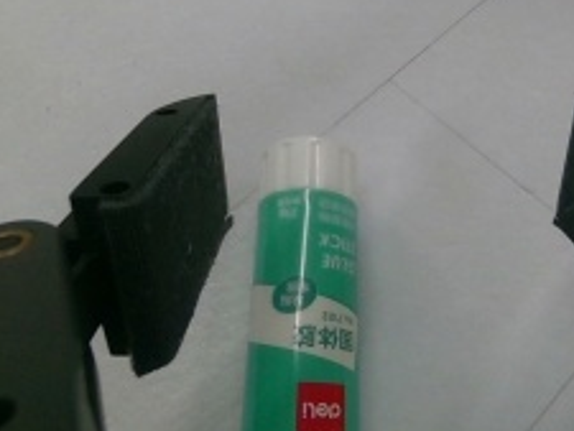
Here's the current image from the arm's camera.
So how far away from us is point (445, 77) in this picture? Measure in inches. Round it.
6 in
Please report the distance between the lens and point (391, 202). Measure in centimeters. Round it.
15 cm
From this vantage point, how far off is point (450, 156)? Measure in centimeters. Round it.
15 cm
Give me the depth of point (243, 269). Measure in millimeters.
150 mm
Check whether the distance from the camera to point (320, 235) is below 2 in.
No
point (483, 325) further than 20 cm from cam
No
